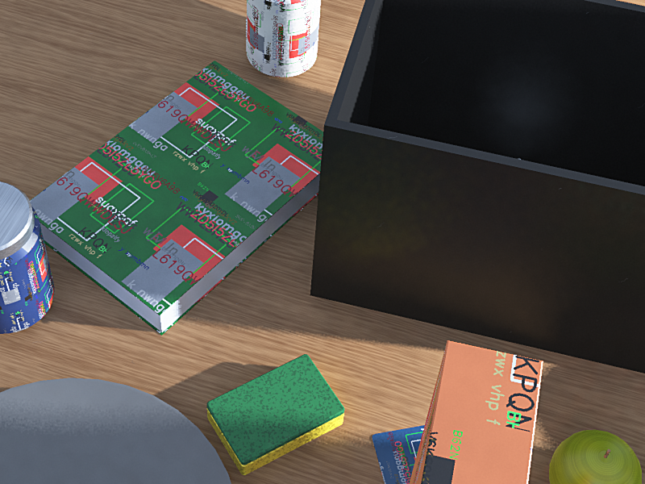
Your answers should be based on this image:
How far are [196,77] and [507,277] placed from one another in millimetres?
383

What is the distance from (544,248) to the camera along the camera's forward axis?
88.5 centimetres

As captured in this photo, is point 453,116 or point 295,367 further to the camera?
point 453,116

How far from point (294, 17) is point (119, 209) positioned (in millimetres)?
253

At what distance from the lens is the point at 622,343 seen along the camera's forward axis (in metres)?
0.96

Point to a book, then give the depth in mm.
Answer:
[183, 194], 1030 mm

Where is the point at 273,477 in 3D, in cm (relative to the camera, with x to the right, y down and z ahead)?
(-3.8, 18.5, 90.7)

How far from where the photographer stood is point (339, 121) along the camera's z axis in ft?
2.75

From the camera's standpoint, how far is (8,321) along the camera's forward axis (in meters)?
0.95

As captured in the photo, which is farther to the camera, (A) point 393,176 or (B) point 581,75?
(B) point 581,75

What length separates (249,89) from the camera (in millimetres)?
1112

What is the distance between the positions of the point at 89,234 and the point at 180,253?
0.08 m

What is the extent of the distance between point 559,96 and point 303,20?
0.26 metres

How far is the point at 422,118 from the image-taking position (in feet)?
3.55

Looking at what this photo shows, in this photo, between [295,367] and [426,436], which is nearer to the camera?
[426,436]

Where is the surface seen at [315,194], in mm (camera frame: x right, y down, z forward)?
(-6, -44, 1078)

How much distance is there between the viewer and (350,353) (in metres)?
0.98

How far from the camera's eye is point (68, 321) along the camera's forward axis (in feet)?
3.22
